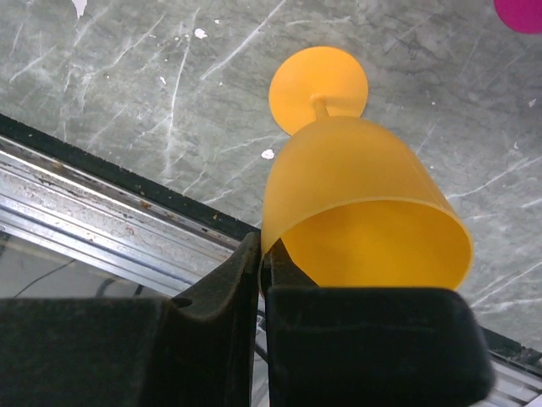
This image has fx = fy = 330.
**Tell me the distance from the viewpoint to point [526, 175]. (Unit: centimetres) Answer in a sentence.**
In this image, the depth of point [526, 175] is roughly 29.6 centimetres.

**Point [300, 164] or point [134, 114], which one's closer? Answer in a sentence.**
Looking at point [134, 114] and point [300, 164], what sits nearer the lens is point [300, 164].

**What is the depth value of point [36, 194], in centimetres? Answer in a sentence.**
The distance between the lens and point [36, 194] is 31.2 centimetres.

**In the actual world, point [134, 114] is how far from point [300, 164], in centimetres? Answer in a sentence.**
The real-world distance between point [134, 114] and point [300, 164] is approximately 19.8 centimetres.

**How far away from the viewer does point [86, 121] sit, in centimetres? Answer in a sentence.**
The z-distance from the camera to point [86, 121] is 27.9 centimetres.

